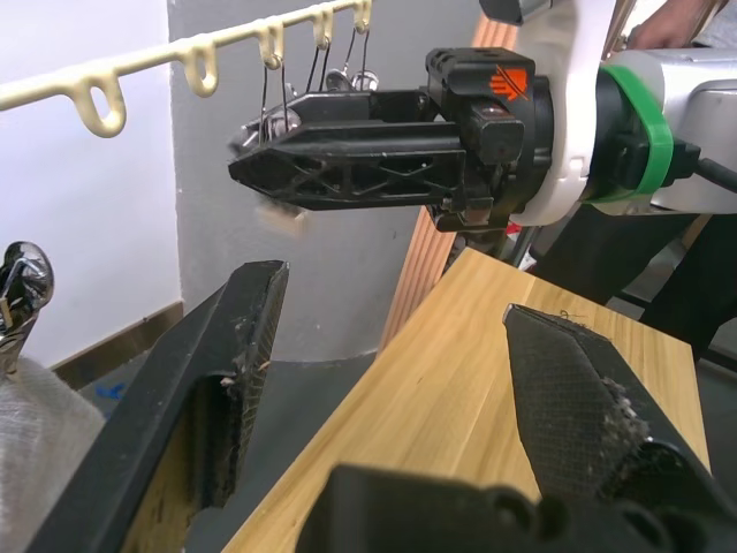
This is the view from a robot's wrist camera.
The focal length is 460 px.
| depth at the point at (556, 179) | 0.150 m |
| the point at (595, 107) → the point at (494, 438) length | 0.282 m |
| nearest pick (the point at (570, 36), the point at (675, 182)) | The point at (570, 36) |
| the point at (145, 326) / the point at (556, 179) distance | 1.012 m |
